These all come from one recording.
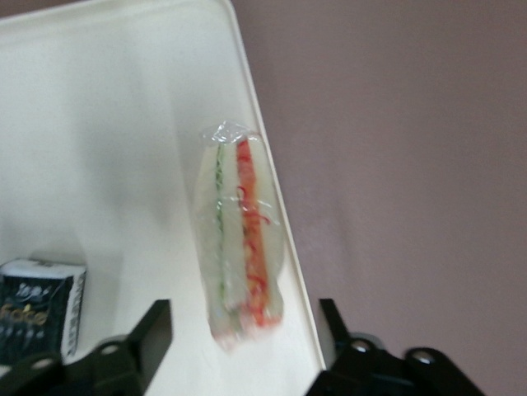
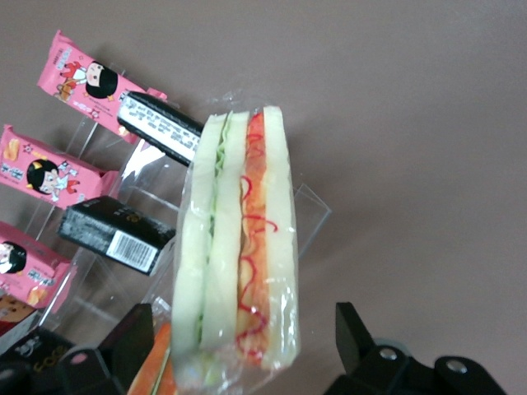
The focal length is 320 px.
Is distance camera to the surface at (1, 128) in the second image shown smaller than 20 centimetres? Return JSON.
{"answer": false}
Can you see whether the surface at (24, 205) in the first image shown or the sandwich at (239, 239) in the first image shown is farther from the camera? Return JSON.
{"answer": "surface at (24, 205) in the first image shown"}
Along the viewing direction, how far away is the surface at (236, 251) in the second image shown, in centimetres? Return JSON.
{"answer_cm": 14.0}
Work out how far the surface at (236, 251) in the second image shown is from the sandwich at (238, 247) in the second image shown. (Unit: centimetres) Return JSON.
{"answer_cm": 0.2}
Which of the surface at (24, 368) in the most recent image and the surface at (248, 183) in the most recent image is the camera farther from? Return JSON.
{"answer": "surface at (248, 183) in the most recent image"}
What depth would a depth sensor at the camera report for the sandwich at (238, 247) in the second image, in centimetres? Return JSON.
{"answer_cm": 14.1}
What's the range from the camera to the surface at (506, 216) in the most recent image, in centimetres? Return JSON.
{"answer_cm": 36.4}
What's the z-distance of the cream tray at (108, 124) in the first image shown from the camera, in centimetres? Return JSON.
{"answer_cm": 24.9}
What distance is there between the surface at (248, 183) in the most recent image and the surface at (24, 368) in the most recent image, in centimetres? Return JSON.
{"answer_cm": 10.9}
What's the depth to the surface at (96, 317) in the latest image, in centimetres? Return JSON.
{"answer_cm": 39.0}
